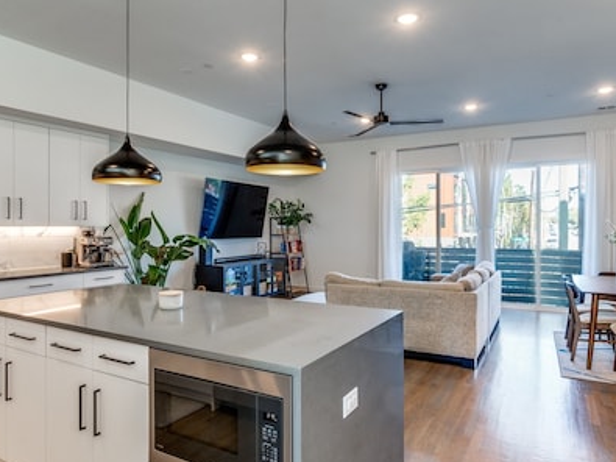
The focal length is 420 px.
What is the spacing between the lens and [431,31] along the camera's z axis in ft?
11.5

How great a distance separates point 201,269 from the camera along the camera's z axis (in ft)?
20.7

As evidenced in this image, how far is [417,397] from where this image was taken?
3.44 metres

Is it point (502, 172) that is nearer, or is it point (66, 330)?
point (66, 330)

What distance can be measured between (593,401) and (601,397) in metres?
0.15

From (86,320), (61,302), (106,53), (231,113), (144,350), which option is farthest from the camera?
(231,113)

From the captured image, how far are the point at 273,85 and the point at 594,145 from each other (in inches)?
186

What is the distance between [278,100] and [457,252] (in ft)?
13.0

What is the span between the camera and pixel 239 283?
259 inches

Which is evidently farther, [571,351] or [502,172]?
[502,172]

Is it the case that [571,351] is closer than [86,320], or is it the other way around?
[86,320]

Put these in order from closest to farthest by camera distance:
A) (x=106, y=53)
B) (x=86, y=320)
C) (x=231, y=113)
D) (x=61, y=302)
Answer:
1. (x=86, y=320)
2. (x=61, y=302)
3. (x=106, y=53)
4. (x=231, y=113)

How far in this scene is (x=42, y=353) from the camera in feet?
7.00

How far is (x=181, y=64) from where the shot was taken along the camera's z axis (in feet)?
14.1

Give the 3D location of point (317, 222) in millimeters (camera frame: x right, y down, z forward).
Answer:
(191, -166, 8279)

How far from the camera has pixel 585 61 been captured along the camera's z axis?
411cm

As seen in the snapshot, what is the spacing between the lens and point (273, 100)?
18.4ft

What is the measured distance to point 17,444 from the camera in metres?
2.28

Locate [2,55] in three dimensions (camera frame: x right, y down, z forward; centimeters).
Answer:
(-262, -151, 370)

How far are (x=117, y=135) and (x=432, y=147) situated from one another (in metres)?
4.93

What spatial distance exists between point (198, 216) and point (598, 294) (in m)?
5.20

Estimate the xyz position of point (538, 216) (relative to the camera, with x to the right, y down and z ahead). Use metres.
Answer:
(3.65, -0.23, 6.62)

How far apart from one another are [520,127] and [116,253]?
20.1 ft
